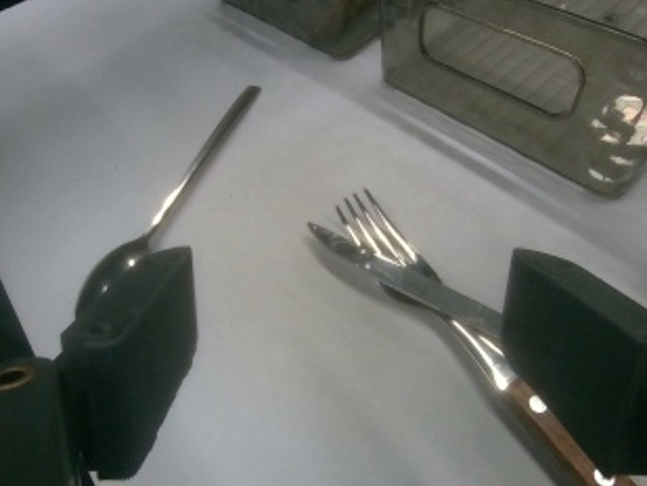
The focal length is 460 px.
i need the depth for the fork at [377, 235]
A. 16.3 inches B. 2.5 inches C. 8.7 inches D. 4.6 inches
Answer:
C. 8.7 inches
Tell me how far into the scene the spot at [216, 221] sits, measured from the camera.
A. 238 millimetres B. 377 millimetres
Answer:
A. 238 millimetres
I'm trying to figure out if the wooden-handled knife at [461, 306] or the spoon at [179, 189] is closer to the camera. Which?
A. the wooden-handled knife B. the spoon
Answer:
A. the wooden-handled knife
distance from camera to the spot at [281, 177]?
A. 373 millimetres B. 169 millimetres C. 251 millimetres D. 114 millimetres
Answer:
C. 251 millimetres
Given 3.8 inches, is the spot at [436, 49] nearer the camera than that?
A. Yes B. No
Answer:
B. No
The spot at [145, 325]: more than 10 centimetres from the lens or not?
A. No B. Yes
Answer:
A. No
